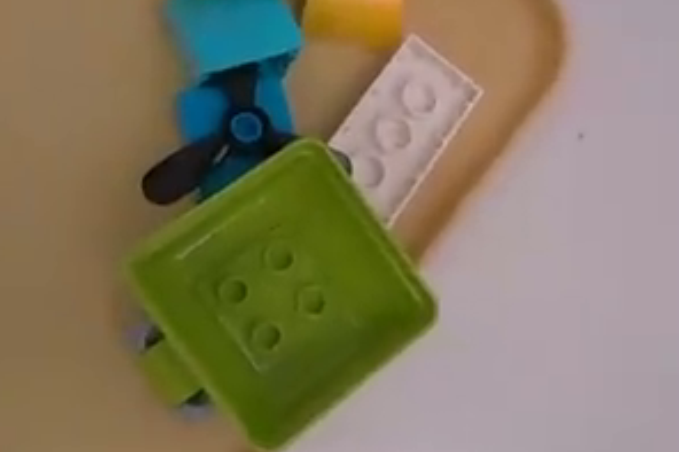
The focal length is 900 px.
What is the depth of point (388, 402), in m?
0.293
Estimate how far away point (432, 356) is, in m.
0.301
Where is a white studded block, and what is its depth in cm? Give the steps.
Pixel: (404, 120)
Edges: (360, 98), (439, 158)
Span in pixels = sqrt((439 - 360)**2 + (158 - 98)**2) = 99 px
True span ~ 3.3 cm
Depth = focal length * true span / span in pixels = 900 * 3.3 / 99 = 30.0 cm
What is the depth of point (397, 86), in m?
0.303
